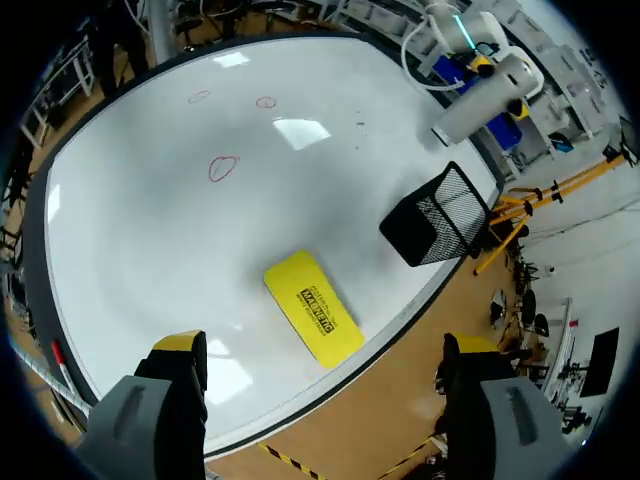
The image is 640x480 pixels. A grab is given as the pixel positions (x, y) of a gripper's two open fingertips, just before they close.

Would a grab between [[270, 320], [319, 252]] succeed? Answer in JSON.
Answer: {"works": true}

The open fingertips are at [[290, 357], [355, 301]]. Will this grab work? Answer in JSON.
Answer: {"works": true}

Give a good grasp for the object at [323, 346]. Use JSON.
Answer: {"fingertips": [[281, 330], [340, 291]]}

